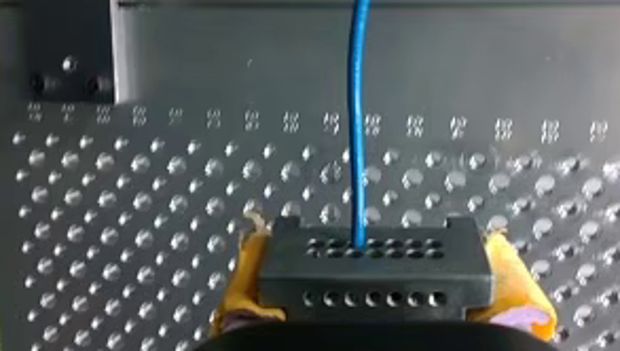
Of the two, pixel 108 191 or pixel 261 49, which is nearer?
pixel 261 49

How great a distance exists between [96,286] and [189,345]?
6.0 cm

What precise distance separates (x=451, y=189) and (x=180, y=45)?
148 mm

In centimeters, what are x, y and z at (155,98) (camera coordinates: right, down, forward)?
(-7.7, -3.9, 32.6)

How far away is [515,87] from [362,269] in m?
0.189

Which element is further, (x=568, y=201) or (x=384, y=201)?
(x=384, y=201)

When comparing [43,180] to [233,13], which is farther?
[43,180]

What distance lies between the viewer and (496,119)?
0.914ft

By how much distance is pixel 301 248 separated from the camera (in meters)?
0.121

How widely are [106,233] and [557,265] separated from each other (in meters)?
0.229

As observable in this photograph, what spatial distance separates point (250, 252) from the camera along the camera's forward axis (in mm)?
127

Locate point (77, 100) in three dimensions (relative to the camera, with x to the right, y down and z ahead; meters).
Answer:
(-0.116, -0.038, 0.332)

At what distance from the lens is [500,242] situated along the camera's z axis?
131 millimetres

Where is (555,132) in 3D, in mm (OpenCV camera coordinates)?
(108, -19, 272)

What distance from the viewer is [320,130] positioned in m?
0.303

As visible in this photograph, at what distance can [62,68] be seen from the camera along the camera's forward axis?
33.3 cm

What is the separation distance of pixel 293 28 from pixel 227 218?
0.329 ft

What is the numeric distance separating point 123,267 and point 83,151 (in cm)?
6.4

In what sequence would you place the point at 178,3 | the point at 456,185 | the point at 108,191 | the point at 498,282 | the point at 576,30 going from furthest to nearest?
the point at 108,191 > the point at 178,3 > the point at 456,185 > the point at 576,30 > the point at 498,282

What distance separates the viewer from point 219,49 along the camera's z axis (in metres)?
0.311

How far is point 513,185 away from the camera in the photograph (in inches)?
11.09

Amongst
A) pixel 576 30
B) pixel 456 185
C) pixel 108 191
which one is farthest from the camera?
pixel 108 191

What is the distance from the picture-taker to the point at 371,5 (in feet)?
0.937
